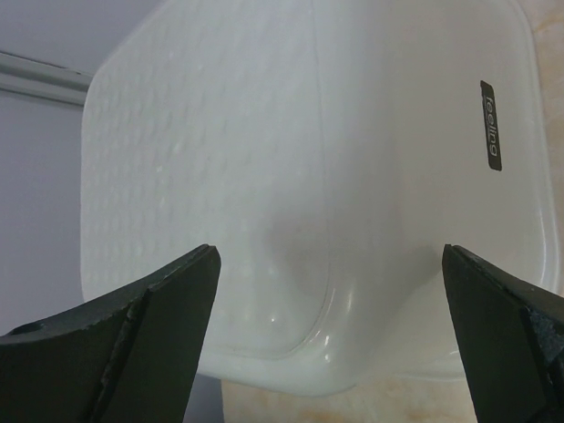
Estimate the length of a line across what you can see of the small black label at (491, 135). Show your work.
Actual span ≈ 4.5 cm
Endpoints: (487, 83), (495, 169)
Span in the image = √((495 − 487)² + (169 − 83)²) = 86 px
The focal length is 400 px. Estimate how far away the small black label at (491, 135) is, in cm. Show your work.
Depth = focal length × actual span / span in the image = 400 × 4.5 / 86 = 20.9 cm
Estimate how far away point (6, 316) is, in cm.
35.1
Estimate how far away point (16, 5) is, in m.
0.315
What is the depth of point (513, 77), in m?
0.221
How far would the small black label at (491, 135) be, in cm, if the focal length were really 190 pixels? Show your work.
Depth = focal length × actual span / span in the image = 190 × 4.5 / 86 = 9.9 cm
